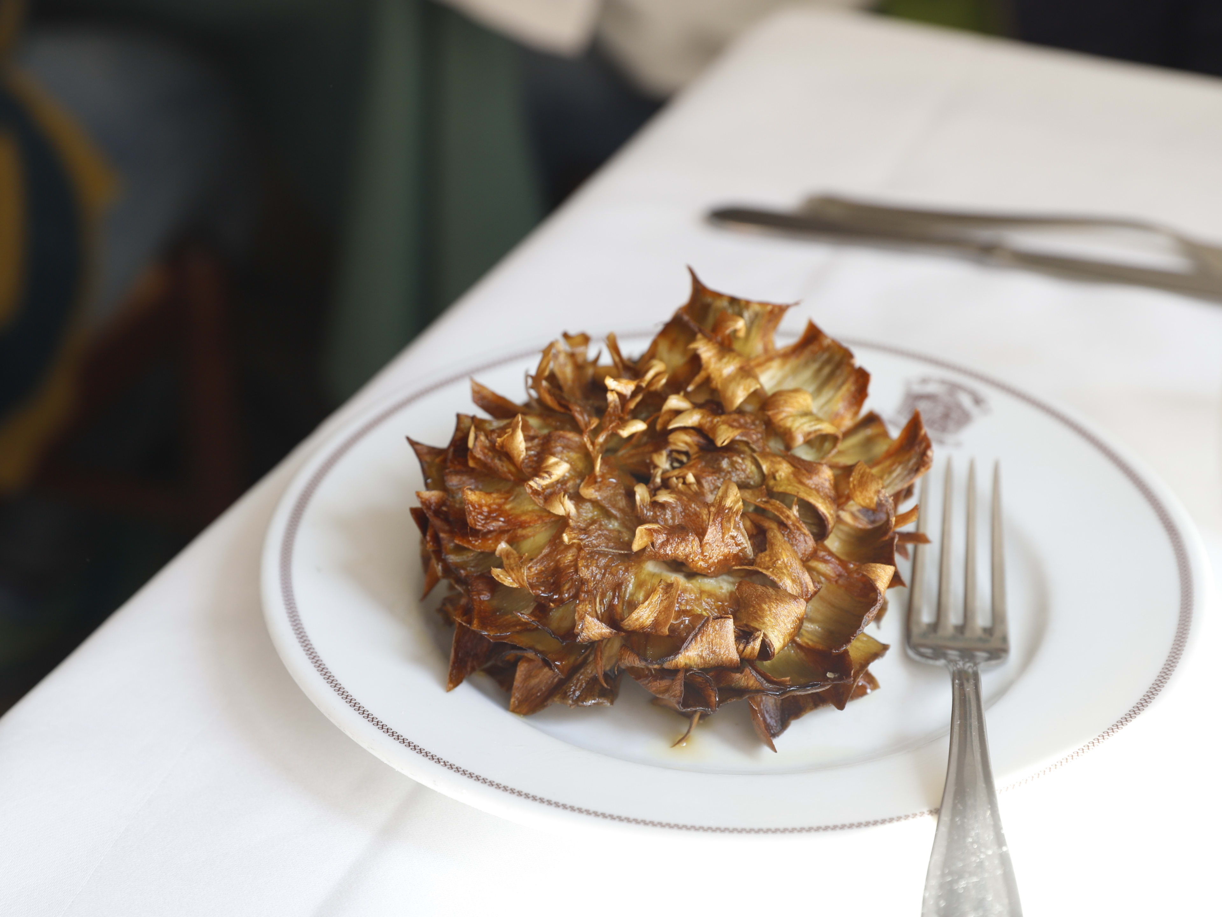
**How far should the jaws open to grab the crispy artichoke leaf at 818,375? I need it in m. Number only.**
0.024

**Tell me how wide the fried artichoke at 673,522 is. I need it in m. Number only.**
0.111

**How far does the white ceramic plate at 725,778 extend at its longest? I need it in m. Number only.**
0.206

**What distance is the crispy artichoke leaf at 818,375 from the camera at? I need it in m. Number only.**
0.409

**Estimate the real-world distance between the crispy artichoke leaf at 818,375 and the fork tine at 970,561. I need it in m. Number only.**
0.060

